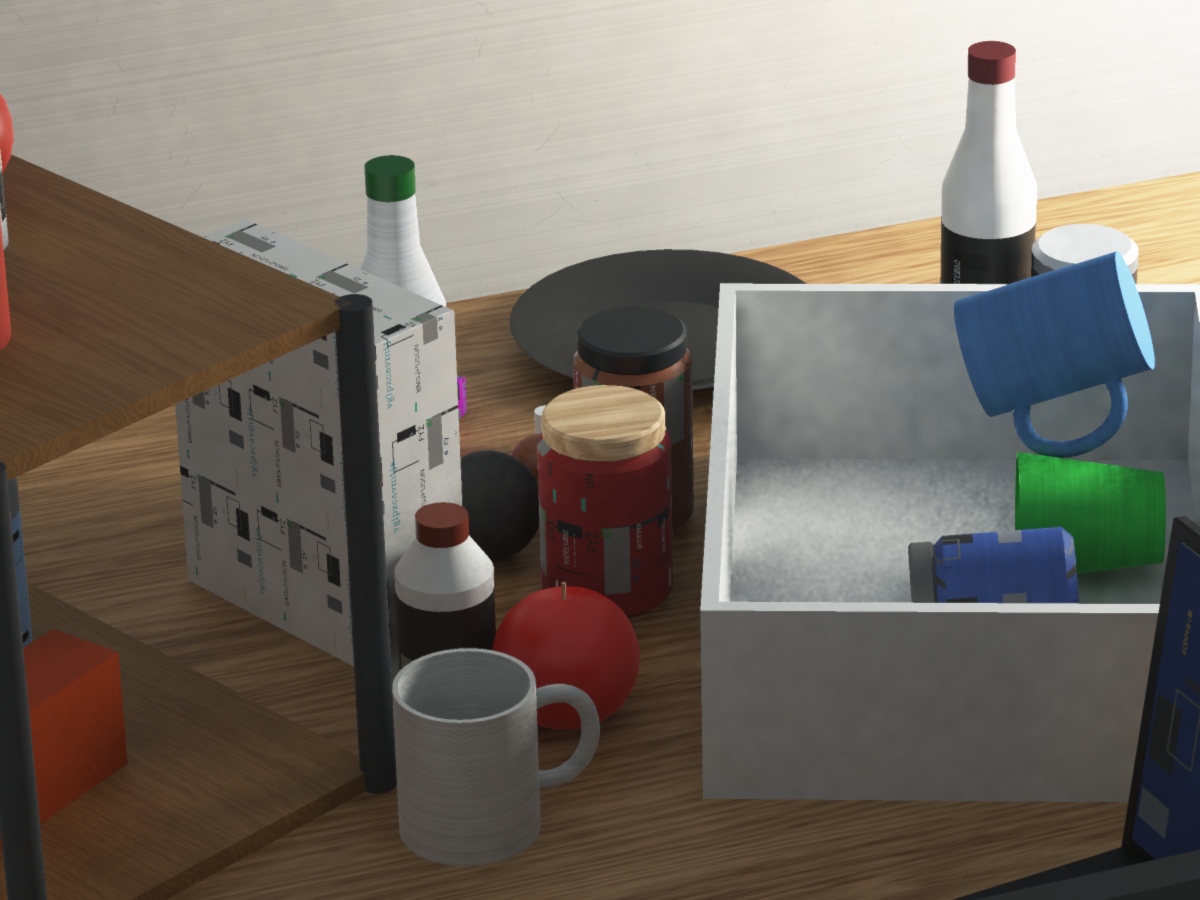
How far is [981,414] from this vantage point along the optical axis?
2.82 metres

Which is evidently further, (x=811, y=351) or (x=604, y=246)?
(x=604, y=246)

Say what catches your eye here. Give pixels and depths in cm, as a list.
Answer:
- bottle (443, 587): 254.6 cm
- cup (1094, 509): 265.5 cm

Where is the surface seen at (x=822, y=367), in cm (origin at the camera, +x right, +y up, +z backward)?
(13.8, 5.1, -280.9)

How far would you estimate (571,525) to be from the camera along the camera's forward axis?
264.3 centimetres

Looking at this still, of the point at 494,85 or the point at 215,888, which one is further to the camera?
the point at 494,85

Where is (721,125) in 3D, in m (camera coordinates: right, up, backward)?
(0.086, 0.230, -3.221)

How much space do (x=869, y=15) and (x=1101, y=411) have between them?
20.15 inches

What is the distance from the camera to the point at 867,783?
2.49 m

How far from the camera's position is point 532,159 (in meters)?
3.18

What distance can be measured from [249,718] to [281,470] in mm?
150

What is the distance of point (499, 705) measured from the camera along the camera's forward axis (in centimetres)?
248.0

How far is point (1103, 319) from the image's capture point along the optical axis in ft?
8.70

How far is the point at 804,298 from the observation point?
109.74 inches

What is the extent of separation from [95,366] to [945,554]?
540 mm

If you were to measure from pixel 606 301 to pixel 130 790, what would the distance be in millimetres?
660

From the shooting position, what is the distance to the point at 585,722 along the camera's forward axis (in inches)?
97.20
